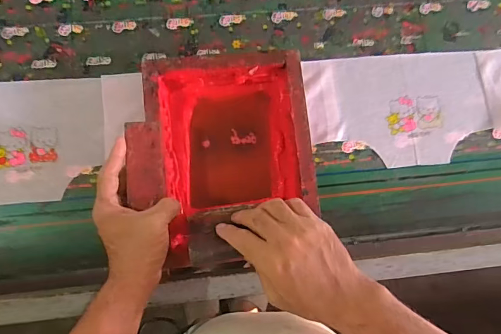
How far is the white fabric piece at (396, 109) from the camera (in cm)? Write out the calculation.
Edge pixels: (308, 118), (486, 104)
True span ≈ 25.4 cm
Span in pixels = √((486 − 308)² + (118 − 104)²) = 179 px
Focal length ≈ 390 px
Distance = focal length × true span / span in pixels = 390 × 25.4 / 179 = 55.3 cm
